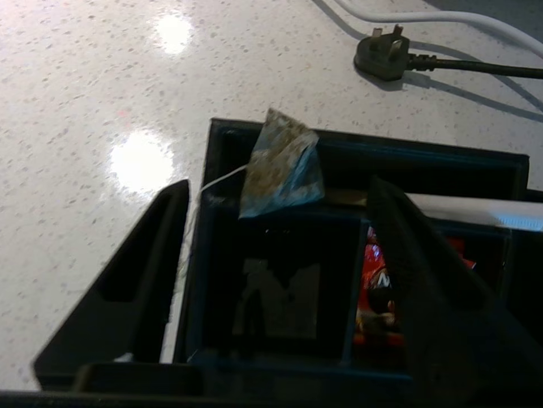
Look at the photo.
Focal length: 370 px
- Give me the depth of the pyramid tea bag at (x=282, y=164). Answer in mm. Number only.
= 159
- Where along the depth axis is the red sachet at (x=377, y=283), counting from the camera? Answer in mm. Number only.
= 216
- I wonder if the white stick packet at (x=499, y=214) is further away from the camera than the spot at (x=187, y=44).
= nope
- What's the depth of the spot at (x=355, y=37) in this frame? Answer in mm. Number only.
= 296
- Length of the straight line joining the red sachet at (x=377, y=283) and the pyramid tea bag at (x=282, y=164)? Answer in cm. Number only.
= 10.3
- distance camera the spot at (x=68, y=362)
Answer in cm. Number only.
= 6.2
